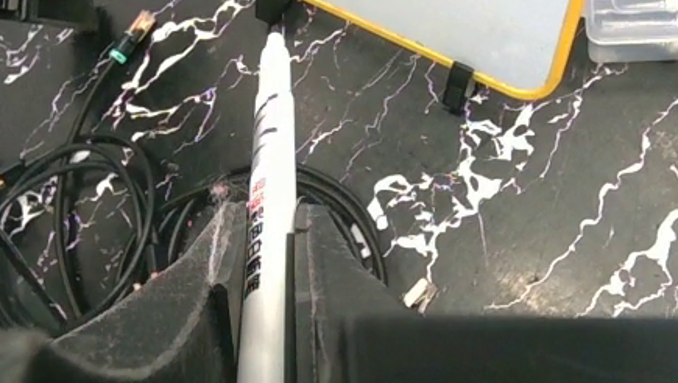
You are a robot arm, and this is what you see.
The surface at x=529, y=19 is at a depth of 0.35 meters.
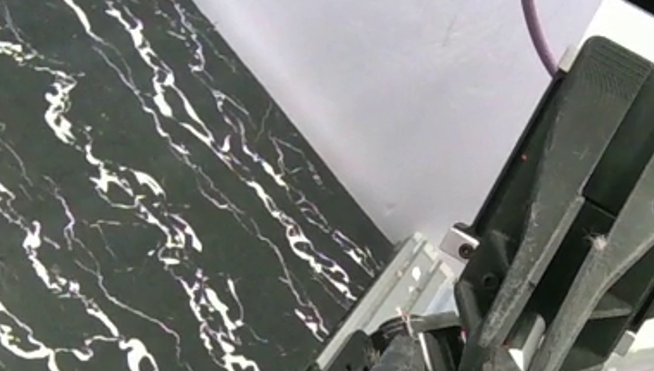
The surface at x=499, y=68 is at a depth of 0.72 meters.
